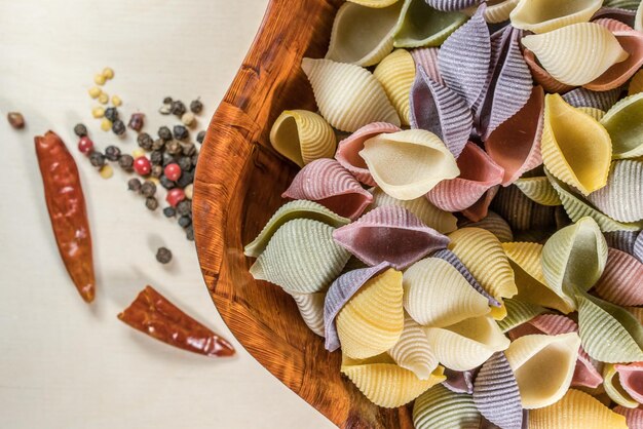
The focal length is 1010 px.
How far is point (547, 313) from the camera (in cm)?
31.4
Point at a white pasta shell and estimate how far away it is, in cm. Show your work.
Position in the image: (576, 51)
Opposite edges: (523, 44), (627, 52)
Apparent size = √((627 − 523)² + (52 − 44)²) = 104 px
Actual size ≈ 3.0 cm
Distance from the camera = focal length × actual size ÷ apparent size = 1010 × 3.0 ÷ 104 = 29.1 cm
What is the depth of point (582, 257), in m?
0.301
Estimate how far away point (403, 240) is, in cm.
30.4
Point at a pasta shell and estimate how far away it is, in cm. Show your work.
Position in the image: (389, 237)
Opposite edges: (333, 235), (448, 240)
Apparent size = √((448 − 333)² + (240 − 235)²) = 115 px
Actual size ≈ 3.4 cm
Distance from the camera = focal length × actual size ÷ apparent size = 1010 × 3.4 ÷ 115 = 29.9 cm
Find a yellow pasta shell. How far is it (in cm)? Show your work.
Position in the image: (574, 146)
Opposite edges: (549, 94), (597, 189)
Apparent size = √((597 − 549)² + (189 − 94)²) = 106 px
Actual size ≈ 3.1 cm
Distance from the camera = focal length × actual size ÷ apparent size = 1010 × 3.1 ÷ 106 = 29.5 cm
